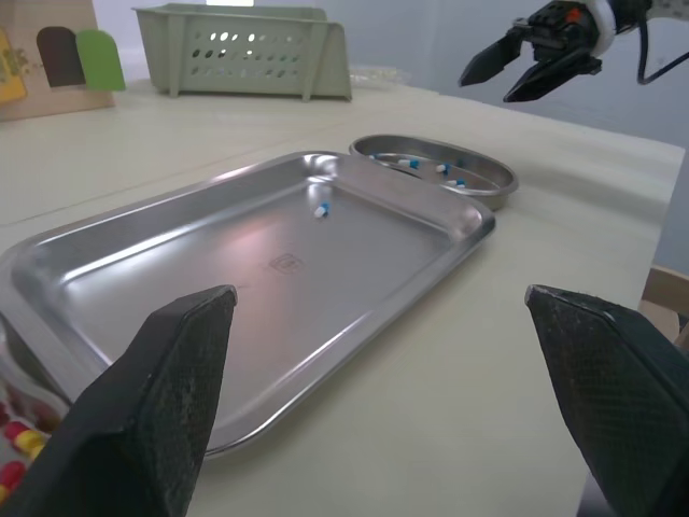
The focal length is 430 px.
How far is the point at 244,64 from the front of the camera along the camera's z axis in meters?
0.637

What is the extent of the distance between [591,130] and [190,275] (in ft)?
2.201

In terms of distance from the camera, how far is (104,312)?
0.776ft

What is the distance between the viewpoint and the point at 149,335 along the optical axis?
0.070 metres

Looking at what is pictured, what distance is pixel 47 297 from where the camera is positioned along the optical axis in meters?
0.235

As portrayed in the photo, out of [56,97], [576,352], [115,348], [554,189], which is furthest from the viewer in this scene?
[56,97]

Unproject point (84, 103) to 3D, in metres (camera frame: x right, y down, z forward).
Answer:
(-0.357, -0.210, 0.557)

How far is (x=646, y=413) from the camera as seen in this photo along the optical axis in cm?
6.4

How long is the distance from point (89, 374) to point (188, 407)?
13.8 cm

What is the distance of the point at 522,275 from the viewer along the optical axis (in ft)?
0.994

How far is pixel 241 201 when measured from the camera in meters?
0.356

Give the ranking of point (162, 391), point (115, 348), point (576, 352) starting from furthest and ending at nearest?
point (115, 348)
point (576, 352)
point (162, 391)

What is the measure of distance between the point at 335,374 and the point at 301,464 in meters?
0.050

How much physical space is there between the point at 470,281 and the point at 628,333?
0.223 metres

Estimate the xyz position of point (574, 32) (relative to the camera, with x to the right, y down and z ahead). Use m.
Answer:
(0.198, -0.201, 0.369)

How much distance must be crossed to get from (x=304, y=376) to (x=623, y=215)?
367 mm

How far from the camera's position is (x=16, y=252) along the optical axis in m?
0.237

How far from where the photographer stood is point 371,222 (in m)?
0.353

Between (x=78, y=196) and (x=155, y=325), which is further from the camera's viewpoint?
(x=78, y=196)

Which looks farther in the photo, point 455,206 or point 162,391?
point 455,206

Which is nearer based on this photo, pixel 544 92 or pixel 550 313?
pixel 550 313

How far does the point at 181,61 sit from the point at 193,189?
1.329 ft

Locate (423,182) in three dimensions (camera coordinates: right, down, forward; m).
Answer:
(0.064, -0.068, 0.369)
